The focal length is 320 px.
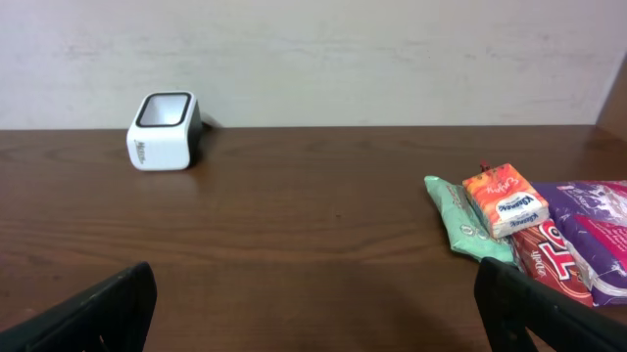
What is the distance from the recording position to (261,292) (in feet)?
0.97

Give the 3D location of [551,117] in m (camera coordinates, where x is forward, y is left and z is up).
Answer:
(0.628, -0.480, 0.114)

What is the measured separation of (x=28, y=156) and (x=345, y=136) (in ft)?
1.77

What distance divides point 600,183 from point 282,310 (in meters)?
0.37

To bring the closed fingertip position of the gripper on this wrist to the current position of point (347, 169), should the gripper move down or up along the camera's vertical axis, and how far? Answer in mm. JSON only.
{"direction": "up", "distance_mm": 42}

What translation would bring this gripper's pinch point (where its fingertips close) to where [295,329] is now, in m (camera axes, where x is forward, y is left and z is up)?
(0.169, 0.012, -0.094)

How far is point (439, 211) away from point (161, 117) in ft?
1.34

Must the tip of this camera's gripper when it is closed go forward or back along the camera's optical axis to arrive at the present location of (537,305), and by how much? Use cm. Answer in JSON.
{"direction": "back", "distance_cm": 2.4}

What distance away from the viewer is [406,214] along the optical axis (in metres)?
0.39

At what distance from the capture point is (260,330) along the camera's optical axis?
0.863 feet

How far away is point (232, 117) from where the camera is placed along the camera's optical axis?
602 mm

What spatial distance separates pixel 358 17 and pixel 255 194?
0.34 m

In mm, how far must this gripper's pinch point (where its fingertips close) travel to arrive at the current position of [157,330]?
232

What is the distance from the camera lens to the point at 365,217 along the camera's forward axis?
1.270ft

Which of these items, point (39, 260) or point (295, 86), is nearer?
point (39, 260)

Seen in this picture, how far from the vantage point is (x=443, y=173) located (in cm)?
47.2

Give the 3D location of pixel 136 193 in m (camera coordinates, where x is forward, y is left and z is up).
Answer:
(0.433, 0.238, -0.025)

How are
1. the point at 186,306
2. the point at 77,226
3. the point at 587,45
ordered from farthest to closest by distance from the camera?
the point at 587,45
the point at 77,226
the point at 186,306

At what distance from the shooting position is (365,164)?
49.5 centimetres

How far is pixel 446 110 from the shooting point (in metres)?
0.61

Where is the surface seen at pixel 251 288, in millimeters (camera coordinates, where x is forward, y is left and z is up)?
(299, 56, -108)

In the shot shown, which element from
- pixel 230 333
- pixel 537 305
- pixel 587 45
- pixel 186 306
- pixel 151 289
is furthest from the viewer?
pixel 587 45

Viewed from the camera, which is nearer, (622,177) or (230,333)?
(230,333)

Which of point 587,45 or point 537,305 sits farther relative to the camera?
point 587,45

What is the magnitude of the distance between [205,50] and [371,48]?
0.933ft

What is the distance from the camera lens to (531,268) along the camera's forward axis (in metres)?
0.28

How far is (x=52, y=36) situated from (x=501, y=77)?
31.05 inches
